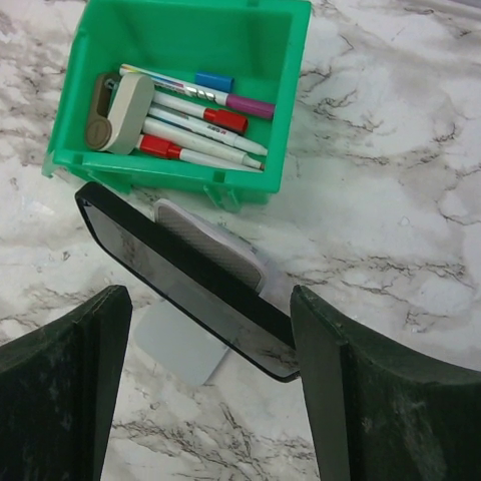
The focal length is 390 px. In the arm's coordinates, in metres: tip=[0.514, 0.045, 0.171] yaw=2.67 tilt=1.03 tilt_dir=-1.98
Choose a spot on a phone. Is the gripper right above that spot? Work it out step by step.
Phone: pixel (198, 288)
Where the gripper would land: (220, 297)
Error right in the image ≈ -0.011 m
Error up in the image ≈ 0.004 m
Image right, in the arm's axes = (cos(yaw), sin(yaw)) = (cos(2.67), sin(2.67)) = (-0.891, 0.454)
Image up, in the arm's axes = (-sin(yaw), cos(yaw)) = (-0.454, -0.891)
Move = error right × image right + error up × image up = -0.011 × (-0.891, 0.454) + 0.004 × (-0.454, -0.891) = (0.008, -0.009) m
Goal = tip + move = (0.514, 0.045) + (0.008, -0.009) = (0.522, 0.036) m
Length of the move = √(0.008² + (-0.009)²) = 0.012 m
Lined up (within 0.02 m)? 0.012 < 0.02, so yes
